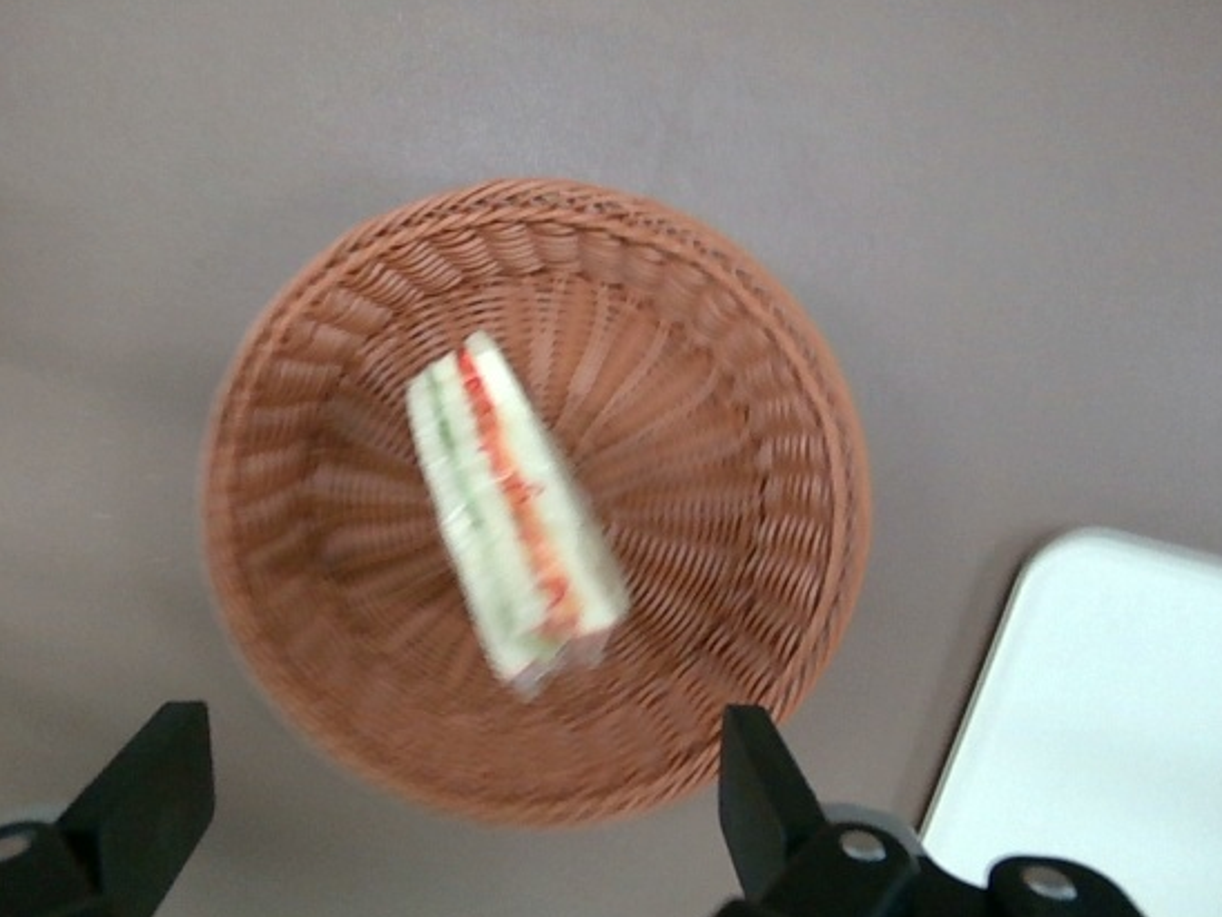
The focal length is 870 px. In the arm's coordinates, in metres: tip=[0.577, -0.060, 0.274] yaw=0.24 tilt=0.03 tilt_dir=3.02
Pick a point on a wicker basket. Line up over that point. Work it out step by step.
Wicker basket: pixel (692, 396)
Where the gripper would land: (517, 507)
Gap right in the image ≈ 0.079 m
Gap up in the image ≈ 0.034 m
Image right, in the arm's axes = (cos(yaw), sin(yaw)) = (cos(0.24), sin(0.24)) = (0.971, 0.238)
Image up, in the arm's axes = (-sin(yaw), cos(yaw)) = (-0.238, 0.971)
Move = gap right * image right + gap up * image up = 0.079 * (0.971, 0.238) + 0.034 * (-0.238, 0.971) = (0.069, 0.052) m
New position = tip + move = (0.577, -0.060) + (0.069, 0.052) = (0.646, -0.008) m
Length of the move = sqrt(0.069^2 + 0.052^2) = 0.086 m
Already lined up (within 0.02 m)? 0.086 >= 0.02, so no
